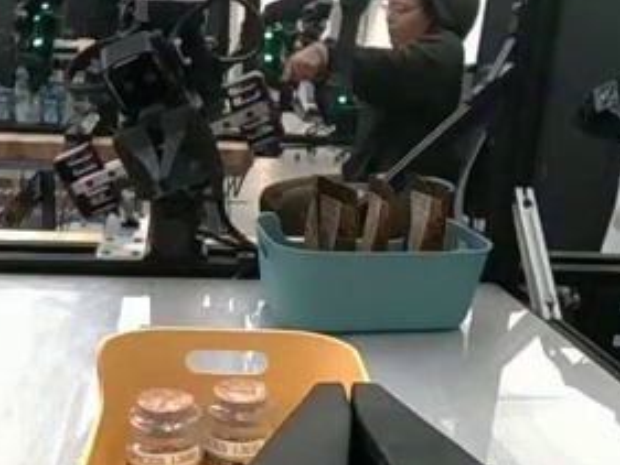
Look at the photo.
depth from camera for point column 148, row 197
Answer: The depth is 56.2 centimetres.
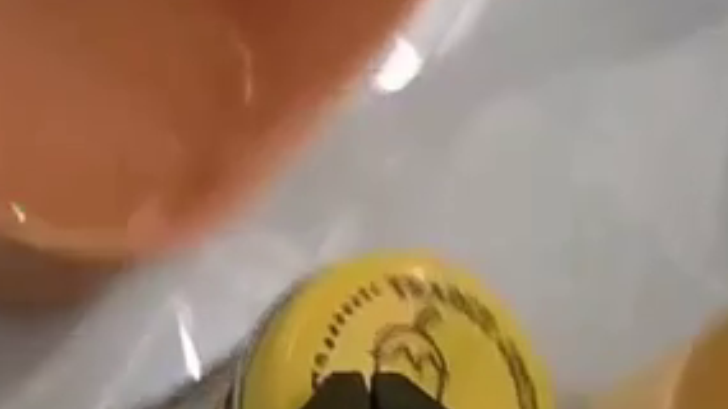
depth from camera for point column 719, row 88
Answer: The depth is 39.6 centimetres.
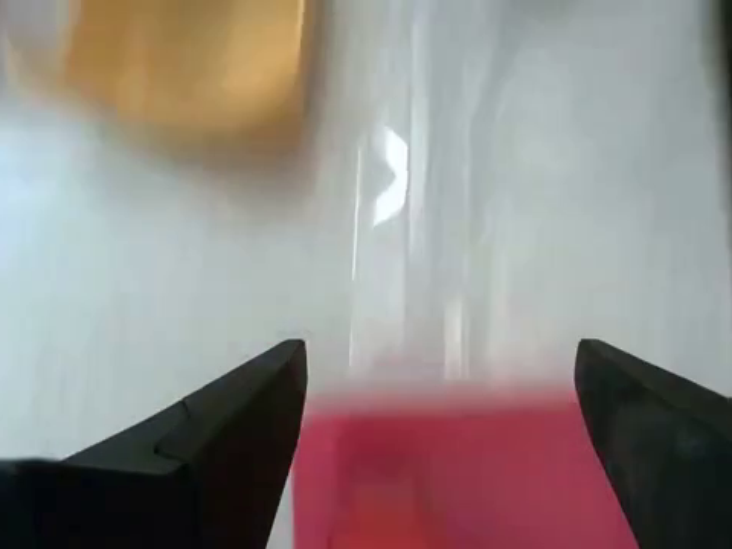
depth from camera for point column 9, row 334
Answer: The depth is 30.1 centimetres.
